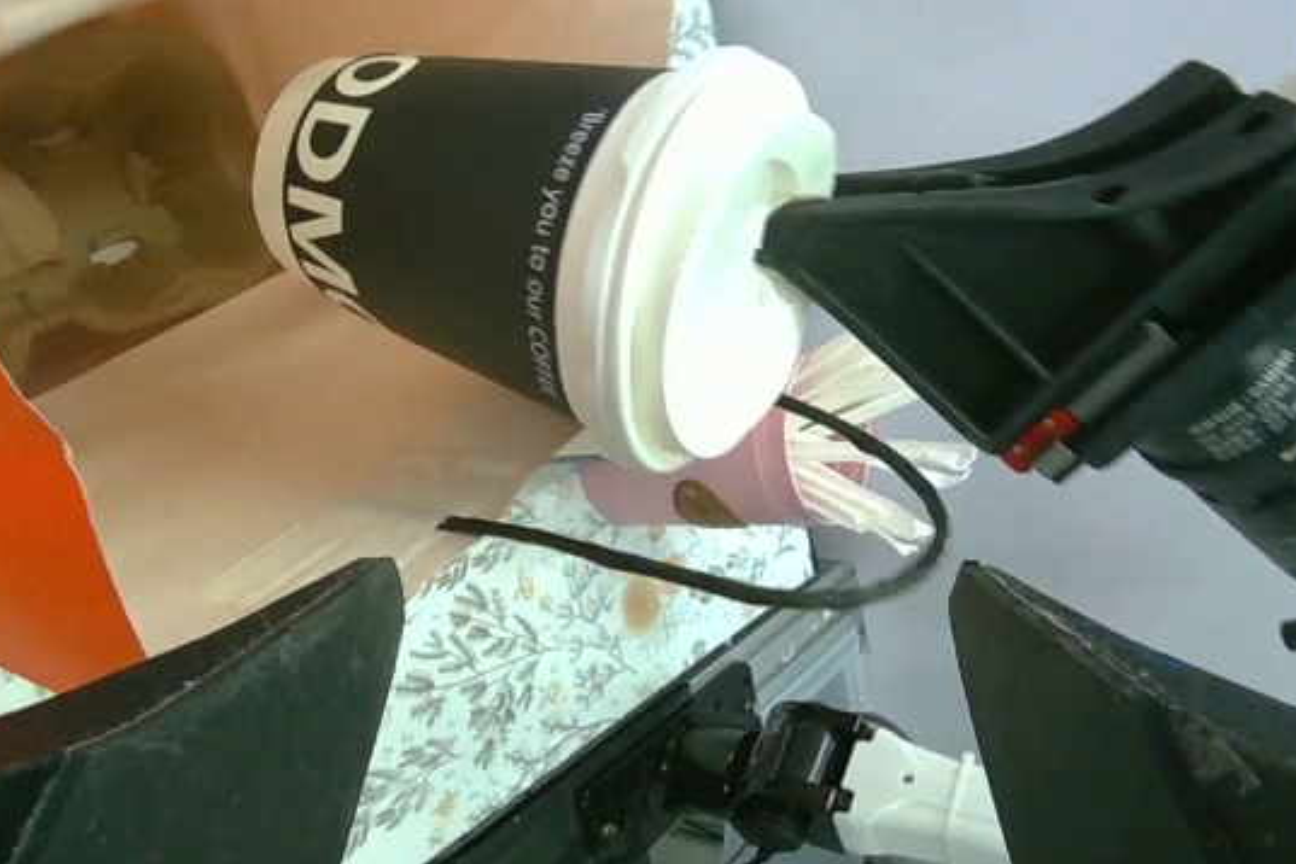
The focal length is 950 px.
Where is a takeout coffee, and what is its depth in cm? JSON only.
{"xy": [546, 220], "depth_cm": 17.8}
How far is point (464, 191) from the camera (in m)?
0.193
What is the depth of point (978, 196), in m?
0.220
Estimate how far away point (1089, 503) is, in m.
0.737
